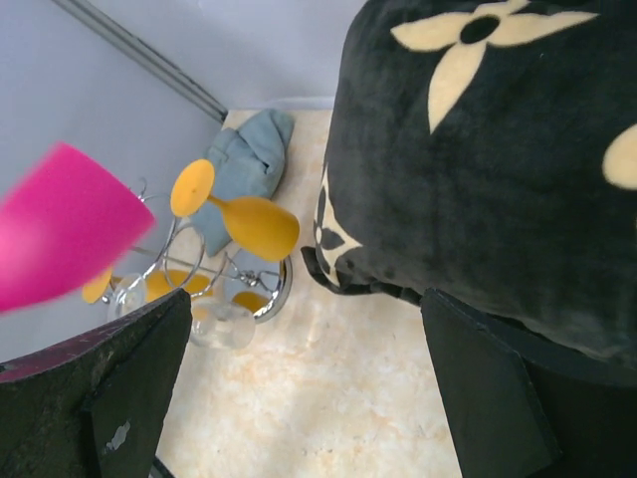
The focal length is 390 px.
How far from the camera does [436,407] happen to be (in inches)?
18.11

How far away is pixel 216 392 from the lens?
2.170 feet

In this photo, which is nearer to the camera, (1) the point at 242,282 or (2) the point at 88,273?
(2) the point at 88,273

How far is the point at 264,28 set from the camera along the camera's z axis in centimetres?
60.0

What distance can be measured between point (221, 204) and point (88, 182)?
0.261m

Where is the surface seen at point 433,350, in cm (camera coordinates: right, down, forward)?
(4.1, 3.8, 13.7)

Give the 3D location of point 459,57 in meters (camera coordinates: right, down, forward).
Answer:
(0.120, -0.157, 0.329)

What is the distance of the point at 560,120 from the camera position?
26.9cm

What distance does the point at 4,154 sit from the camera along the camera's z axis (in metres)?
0.678

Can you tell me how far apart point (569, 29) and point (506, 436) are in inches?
12.41

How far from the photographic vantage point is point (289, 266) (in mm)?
658

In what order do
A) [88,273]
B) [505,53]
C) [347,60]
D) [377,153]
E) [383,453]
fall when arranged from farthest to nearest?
[383,453] > [347,60] > [377,153] > [505,53] > [88,273]

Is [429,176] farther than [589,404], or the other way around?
[429,176]

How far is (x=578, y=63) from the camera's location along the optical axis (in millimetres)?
269

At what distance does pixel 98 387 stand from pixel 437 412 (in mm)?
451

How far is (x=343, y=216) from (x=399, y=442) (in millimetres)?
283

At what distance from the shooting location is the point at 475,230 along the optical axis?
0.321 metres
